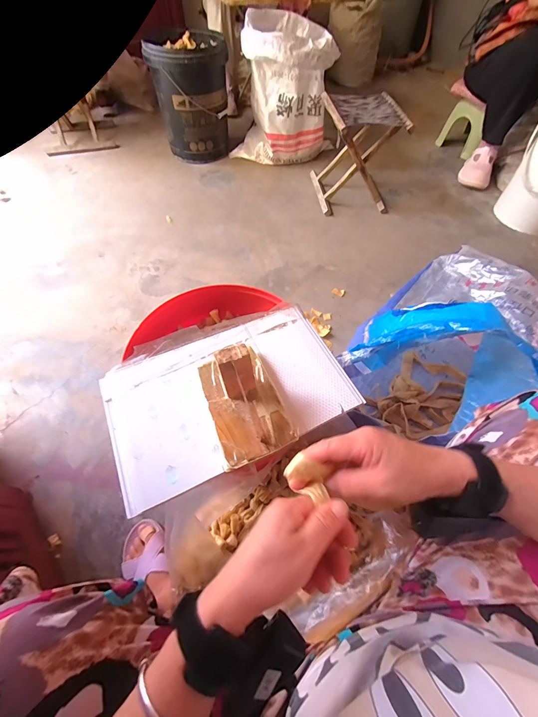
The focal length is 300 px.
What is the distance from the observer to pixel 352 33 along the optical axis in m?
1.663

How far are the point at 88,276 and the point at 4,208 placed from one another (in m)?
0.568

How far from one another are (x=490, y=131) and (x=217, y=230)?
3.913ft

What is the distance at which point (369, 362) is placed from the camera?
0.636 metres

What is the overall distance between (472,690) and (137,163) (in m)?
1.774

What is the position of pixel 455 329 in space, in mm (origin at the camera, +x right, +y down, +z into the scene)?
(274, -43, 441)

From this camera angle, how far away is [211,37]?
1226 millimetres

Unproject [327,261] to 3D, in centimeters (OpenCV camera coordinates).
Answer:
(20.6, -34.1, 105.5)

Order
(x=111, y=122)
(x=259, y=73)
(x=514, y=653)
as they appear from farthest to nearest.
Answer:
(x=111, y=122) > (x=259, y=73) > (x=514, y=653)

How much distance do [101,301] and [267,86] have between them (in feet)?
3.430

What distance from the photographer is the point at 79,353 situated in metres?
0.854

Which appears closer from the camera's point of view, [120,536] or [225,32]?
[120,536]

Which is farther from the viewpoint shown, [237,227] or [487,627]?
[237,227]

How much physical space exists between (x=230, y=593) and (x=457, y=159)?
187.4 centimetres

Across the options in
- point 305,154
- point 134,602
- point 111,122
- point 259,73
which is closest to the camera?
point 134,602

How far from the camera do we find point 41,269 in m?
1.037

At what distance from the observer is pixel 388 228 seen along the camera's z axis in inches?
46.70

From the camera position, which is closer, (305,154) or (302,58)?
(302,58)

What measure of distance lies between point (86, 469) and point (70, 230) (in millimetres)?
897

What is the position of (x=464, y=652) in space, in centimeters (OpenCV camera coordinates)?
(16.5, 24.9, 25.4)

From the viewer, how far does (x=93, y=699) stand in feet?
0.736

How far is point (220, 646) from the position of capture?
7.98 inches

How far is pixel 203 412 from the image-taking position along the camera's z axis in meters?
0.387
